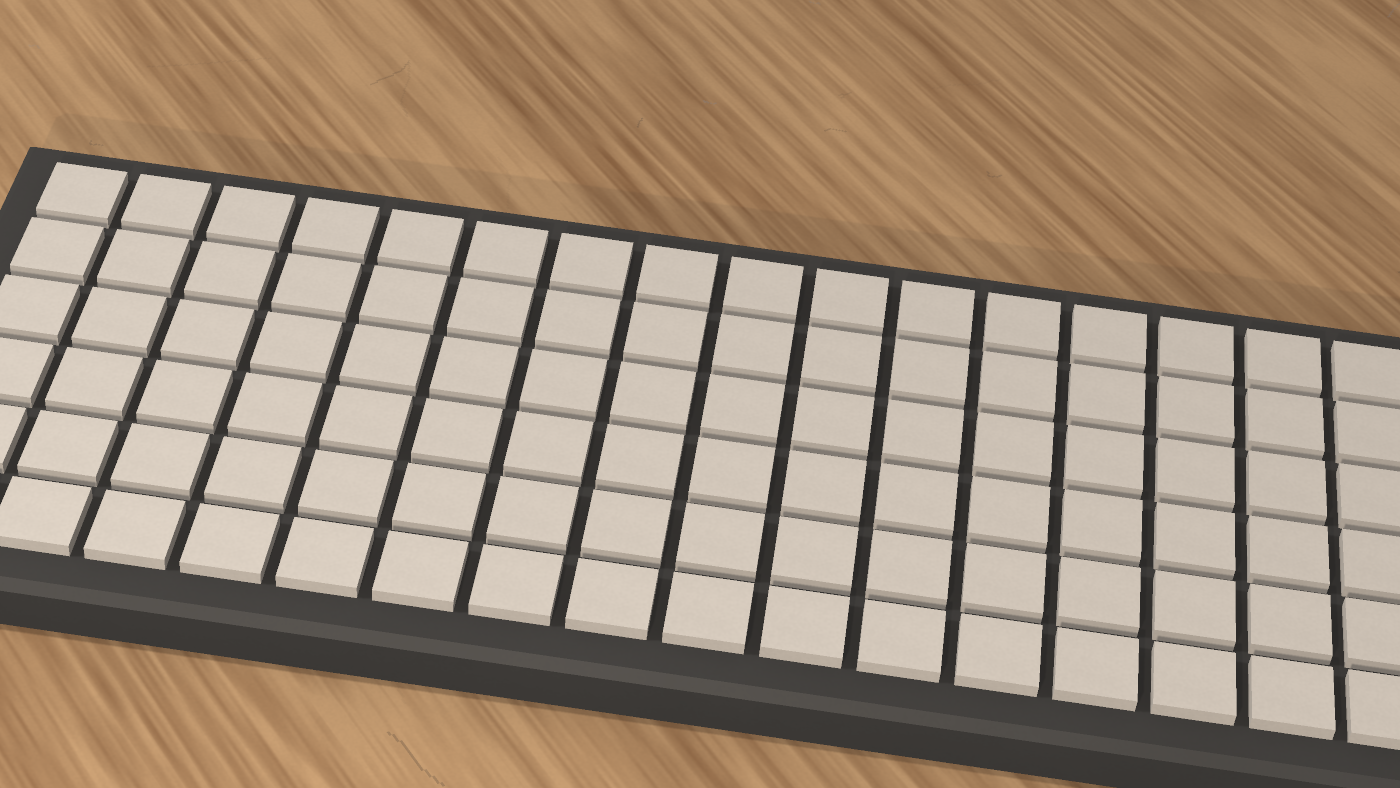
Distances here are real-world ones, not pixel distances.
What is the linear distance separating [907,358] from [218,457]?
0.483 feet

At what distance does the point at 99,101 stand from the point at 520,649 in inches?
8.14

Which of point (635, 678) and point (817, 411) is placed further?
point (817, 411)

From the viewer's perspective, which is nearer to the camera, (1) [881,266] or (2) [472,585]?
(2) [472,585]

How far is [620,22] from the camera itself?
2.352 ft

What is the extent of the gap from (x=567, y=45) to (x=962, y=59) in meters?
0.099

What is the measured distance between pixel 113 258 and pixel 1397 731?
28.5cm

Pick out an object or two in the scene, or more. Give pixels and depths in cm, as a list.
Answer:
- keyboard (698, 481): 58.1 cm

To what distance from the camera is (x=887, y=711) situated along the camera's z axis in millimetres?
547

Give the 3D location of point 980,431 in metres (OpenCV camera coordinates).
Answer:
(0.059, 0.008, 0.598)

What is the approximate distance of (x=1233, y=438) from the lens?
1.974ft

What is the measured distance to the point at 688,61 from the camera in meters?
0.708

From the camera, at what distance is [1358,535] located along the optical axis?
58.4cm

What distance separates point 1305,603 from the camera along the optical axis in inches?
22.41

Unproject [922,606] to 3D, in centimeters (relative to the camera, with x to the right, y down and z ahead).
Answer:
(4.4, 4.2, 56.6)

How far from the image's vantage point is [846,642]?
55.7 centimetres

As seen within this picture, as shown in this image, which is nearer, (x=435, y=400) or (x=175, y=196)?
(x=435, y=400)

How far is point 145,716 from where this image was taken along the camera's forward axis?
0.550m
